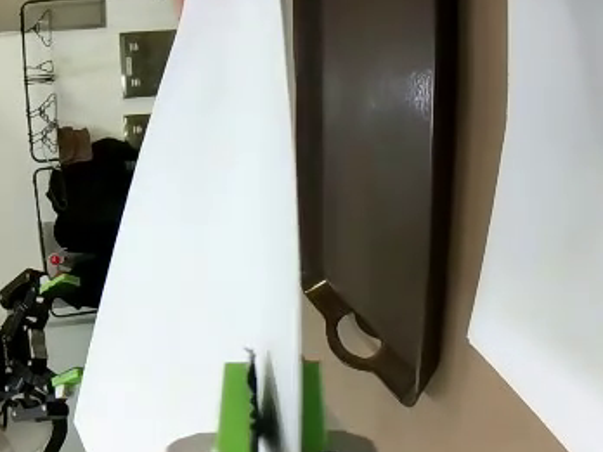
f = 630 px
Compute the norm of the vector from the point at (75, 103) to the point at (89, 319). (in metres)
1.592 m
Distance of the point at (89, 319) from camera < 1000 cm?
yes
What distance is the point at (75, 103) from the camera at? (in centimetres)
392.8 cm
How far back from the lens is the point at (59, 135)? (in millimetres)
3914 mm
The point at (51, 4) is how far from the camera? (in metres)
3.708 m
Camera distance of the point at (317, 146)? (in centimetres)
68.9 cm
